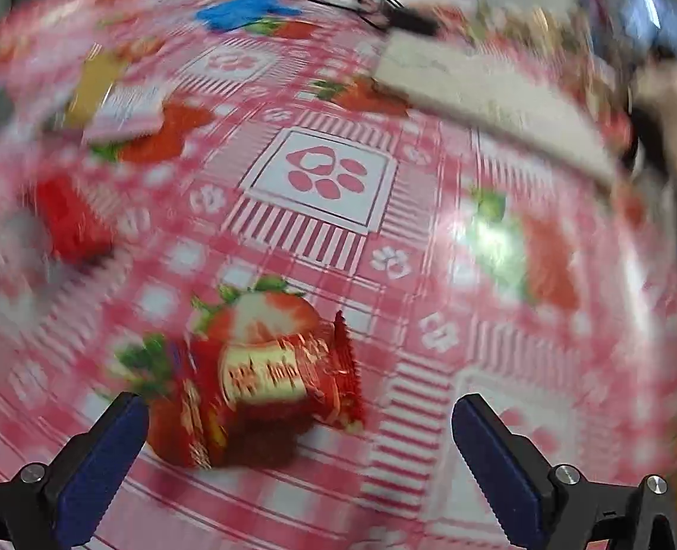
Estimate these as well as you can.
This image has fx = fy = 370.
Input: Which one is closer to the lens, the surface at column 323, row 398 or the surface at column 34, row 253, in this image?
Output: surface at column 323, row 398
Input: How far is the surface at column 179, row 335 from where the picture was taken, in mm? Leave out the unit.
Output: 137
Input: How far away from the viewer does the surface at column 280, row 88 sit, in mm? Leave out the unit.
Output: 260
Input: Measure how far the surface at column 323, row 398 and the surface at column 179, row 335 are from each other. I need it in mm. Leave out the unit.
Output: 67
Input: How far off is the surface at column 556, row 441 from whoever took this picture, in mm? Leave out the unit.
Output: 136
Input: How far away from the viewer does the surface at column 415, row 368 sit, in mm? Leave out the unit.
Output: 148
